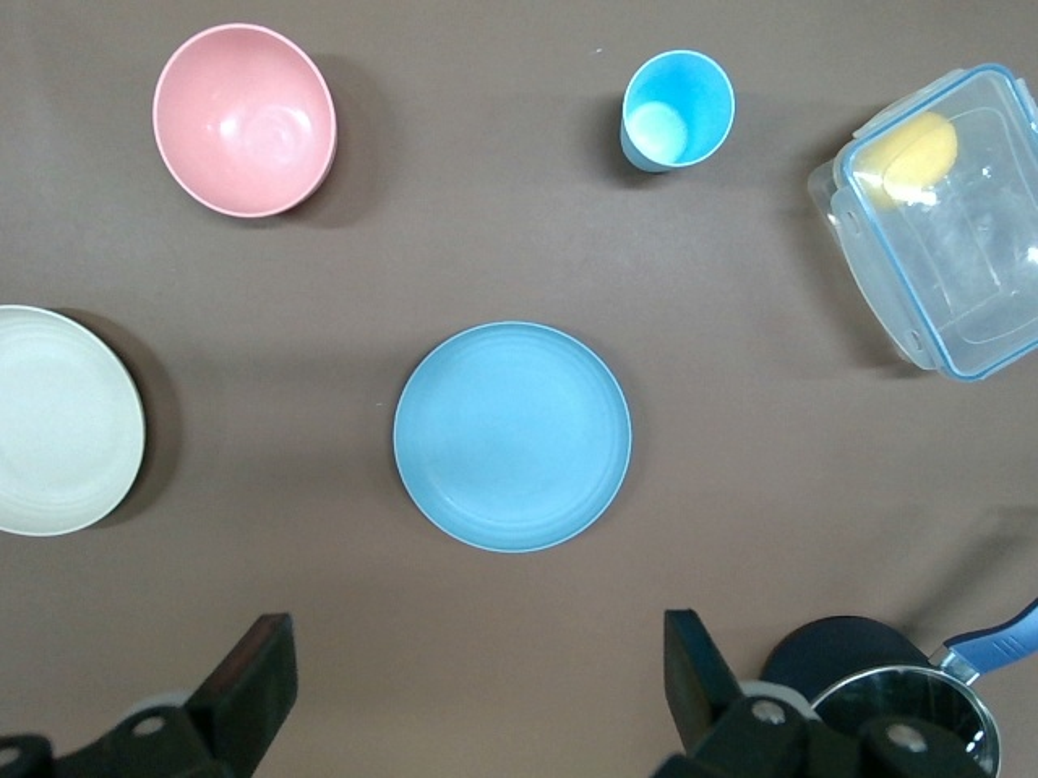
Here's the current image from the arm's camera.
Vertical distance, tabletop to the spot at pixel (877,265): 70mm
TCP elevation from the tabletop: 385mm
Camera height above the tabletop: 537mm
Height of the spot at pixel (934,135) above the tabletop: 66mm
